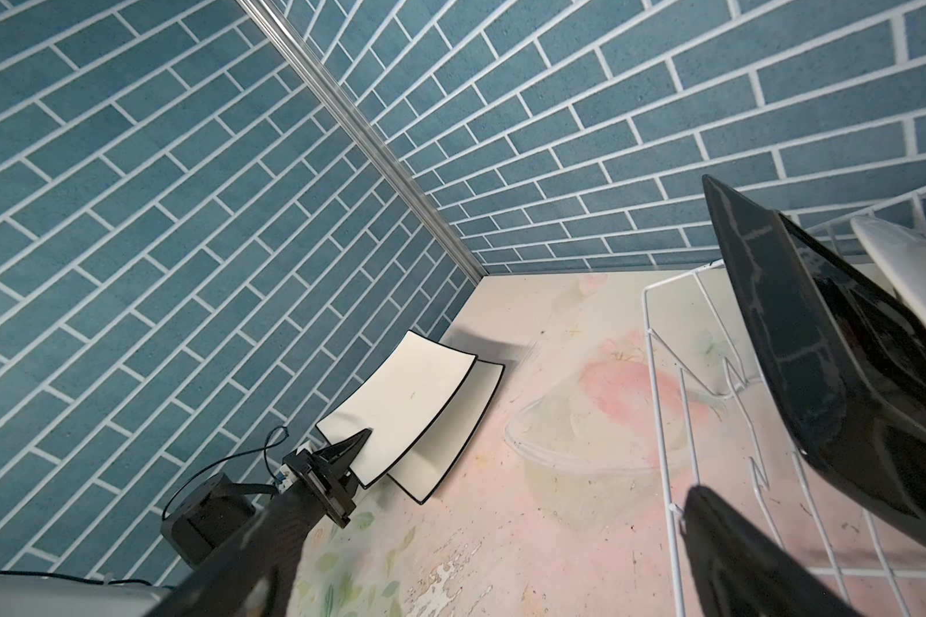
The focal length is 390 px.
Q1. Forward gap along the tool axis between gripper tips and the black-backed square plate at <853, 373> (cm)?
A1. 7.4 cm

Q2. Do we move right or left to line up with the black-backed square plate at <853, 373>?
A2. Right

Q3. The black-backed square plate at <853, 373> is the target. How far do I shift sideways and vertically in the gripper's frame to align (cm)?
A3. 16.3 cm right, 2.1 cm down

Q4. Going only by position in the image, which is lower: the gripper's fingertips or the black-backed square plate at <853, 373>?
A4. The gripper's fingertips

